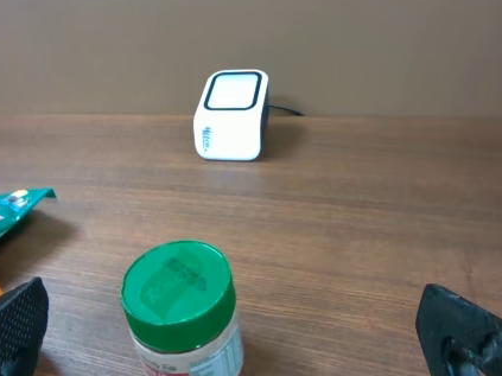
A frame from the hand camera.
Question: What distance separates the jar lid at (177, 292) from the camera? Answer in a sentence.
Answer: That's 21.5 cm.

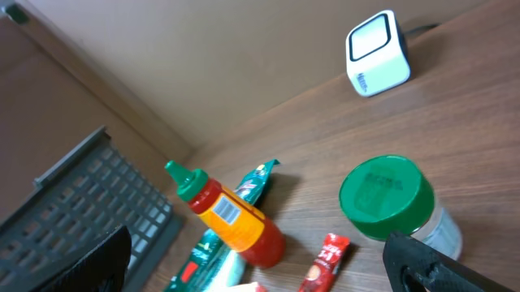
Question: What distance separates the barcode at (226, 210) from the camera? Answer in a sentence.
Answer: That's 30.2 cm.

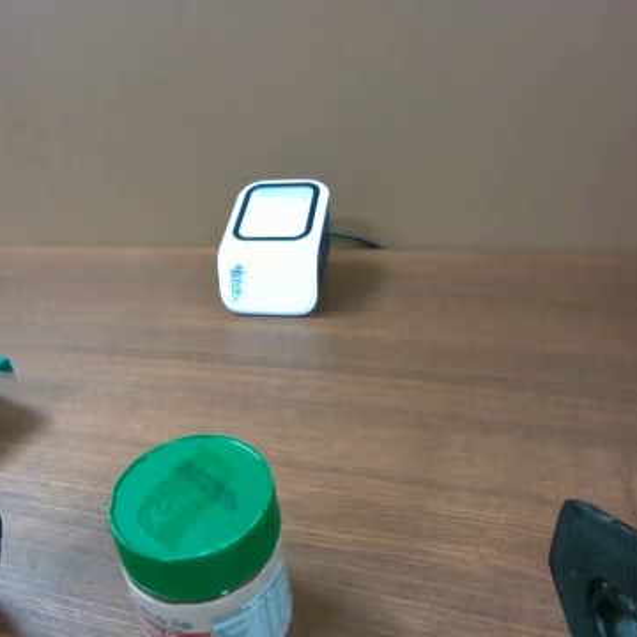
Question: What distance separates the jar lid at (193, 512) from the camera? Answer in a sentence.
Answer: That's 21.5 cm.

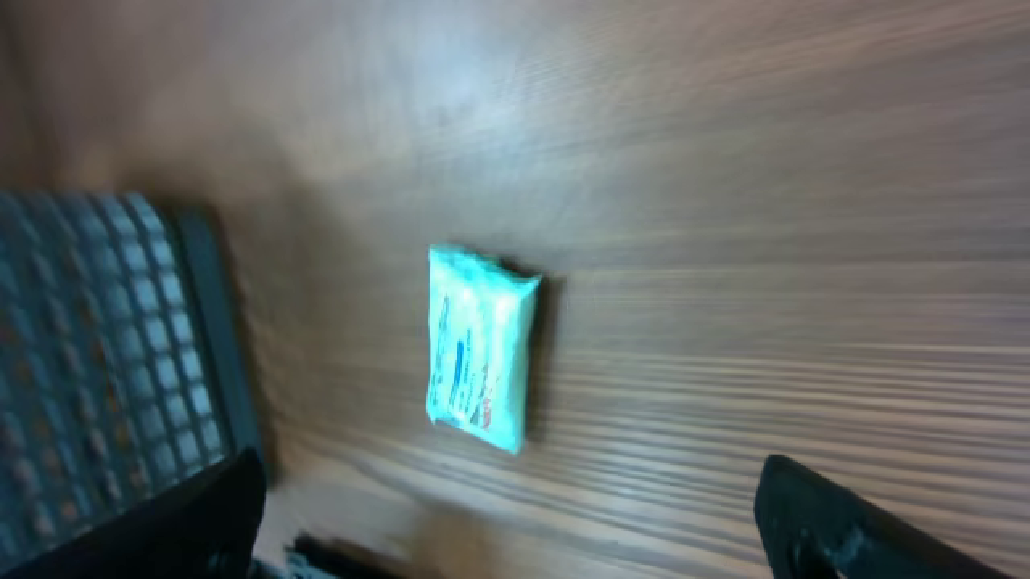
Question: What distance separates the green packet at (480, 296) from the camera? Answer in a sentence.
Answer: That's 31.2 cm.

